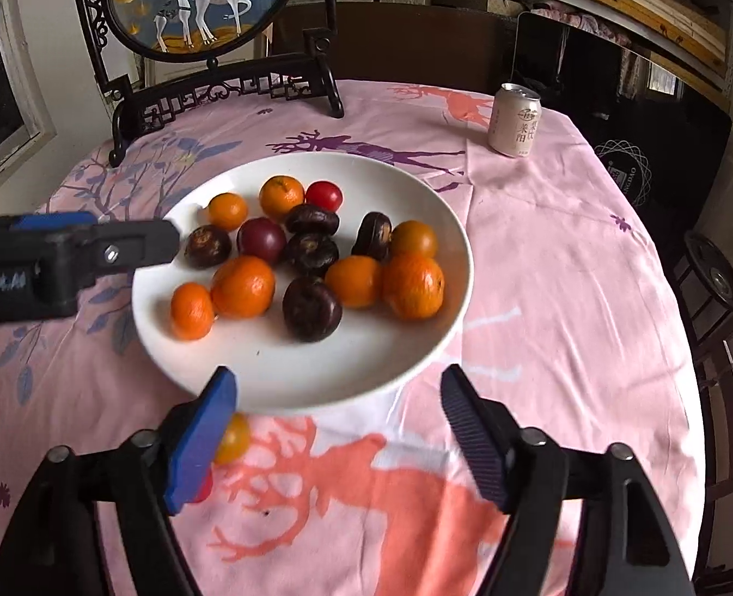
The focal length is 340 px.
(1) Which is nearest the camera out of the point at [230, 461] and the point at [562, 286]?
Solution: the point at [230, 461]
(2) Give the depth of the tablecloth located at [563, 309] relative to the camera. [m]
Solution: approximately 0.238 meters
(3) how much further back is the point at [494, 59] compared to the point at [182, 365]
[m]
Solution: approximately 0.633 meters
